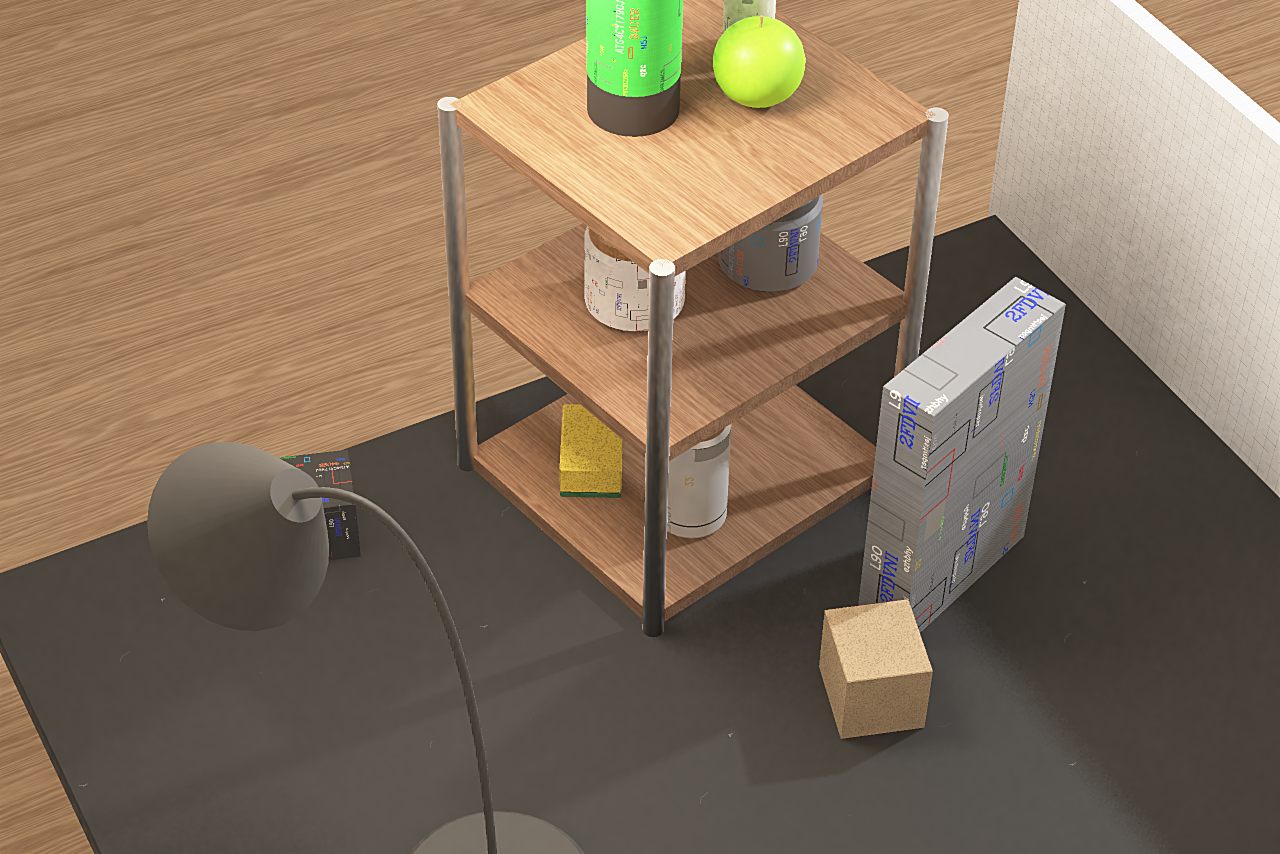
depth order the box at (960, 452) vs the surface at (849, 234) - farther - The surface at (849, 234)
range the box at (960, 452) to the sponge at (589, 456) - 37 centimeters
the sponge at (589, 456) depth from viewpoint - 223 centimeters
